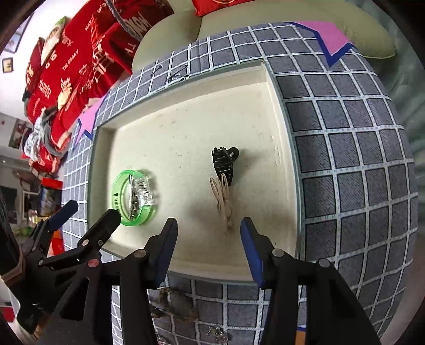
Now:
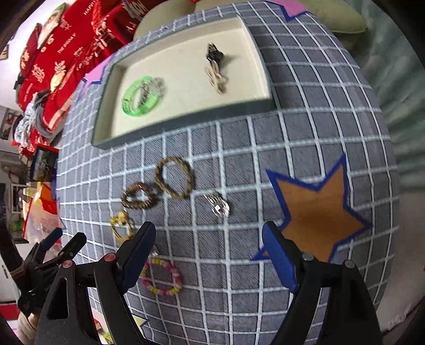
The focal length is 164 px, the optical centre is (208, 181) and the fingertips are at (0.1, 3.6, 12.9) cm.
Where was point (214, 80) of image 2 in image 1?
[222, 205]
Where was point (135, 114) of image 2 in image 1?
[128, 223]
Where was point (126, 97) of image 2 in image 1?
[115, 189]
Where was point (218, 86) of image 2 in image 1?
[227, 221]
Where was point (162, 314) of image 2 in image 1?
out of view
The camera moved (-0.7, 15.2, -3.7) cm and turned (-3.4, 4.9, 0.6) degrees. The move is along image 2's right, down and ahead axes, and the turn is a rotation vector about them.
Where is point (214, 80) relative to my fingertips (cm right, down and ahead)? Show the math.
Match in image 1: (222, 205)
Lens distortion: too large to triangulate
Estimated depth ≈ 19.2 cm
Right of the camera ≈ 0.9 cm
Down from the camera ≈ -13.7 cm
Offset = (right, down, depth) - fingertips = (0.9, -13.7, 19.2) - (0.1, 3.6, 12.9) = (0.8, -17.3, 6.3) cm
Between the fingers? no
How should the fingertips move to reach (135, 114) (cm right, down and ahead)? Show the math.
Match in image 1: (128, 223)
Lens distortion: too large to triangulate
Estimated depth ≈ 22.8 cm
Right of the camera ≈ -11.7 cm
Down from the camera ≈ -10.7 cm
Offset = (right, down, depth) - fingertips = (-11.7, -10.7, 22.8) - (0.1, 3.6, 12.9) = (-11.8, -14.3, 9.9) cm
Between the fingers? no
